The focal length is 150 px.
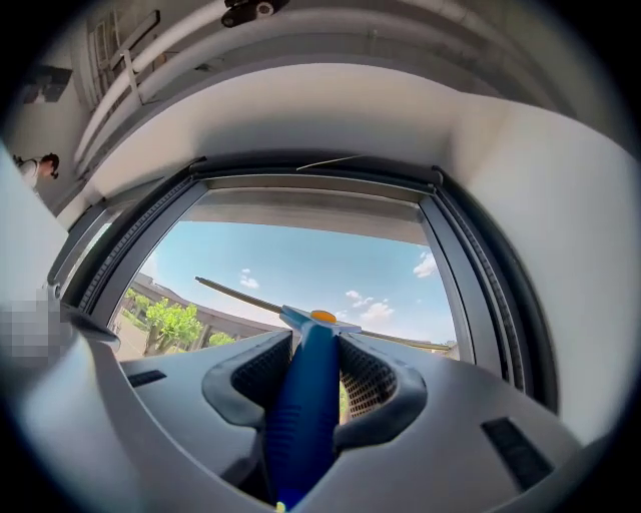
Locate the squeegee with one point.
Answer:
[302, 396]

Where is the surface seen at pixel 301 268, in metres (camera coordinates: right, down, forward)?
(-0.041, 0.031, 0.403)

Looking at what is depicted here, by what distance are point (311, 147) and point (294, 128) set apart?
82 mm

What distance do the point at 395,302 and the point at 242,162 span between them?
57.2 cm

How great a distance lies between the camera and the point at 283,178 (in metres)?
0.432

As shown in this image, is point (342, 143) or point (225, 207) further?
point (225, 207)

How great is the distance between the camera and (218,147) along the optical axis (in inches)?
17.44

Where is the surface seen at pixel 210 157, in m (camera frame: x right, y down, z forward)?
(-0.434, -0.404, 0.474)

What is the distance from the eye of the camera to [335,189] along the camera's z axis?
44.9cm

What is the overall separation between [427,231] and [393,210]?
5.27 inches

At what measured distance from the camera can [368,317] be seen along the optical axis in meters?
0.320

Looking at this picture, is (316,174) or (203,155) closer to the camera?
(316,174)

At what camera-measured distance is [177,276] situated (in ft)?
1.262

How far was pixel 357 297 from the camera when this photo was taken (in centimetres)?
34.8

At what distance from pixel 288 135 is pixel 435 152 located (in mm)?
481

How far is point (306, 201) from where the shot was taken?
0.495 m

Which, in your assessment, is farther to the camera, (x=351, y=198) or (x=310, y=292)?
(x=351, y=198)

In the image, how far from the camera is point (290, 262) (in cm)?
41.5
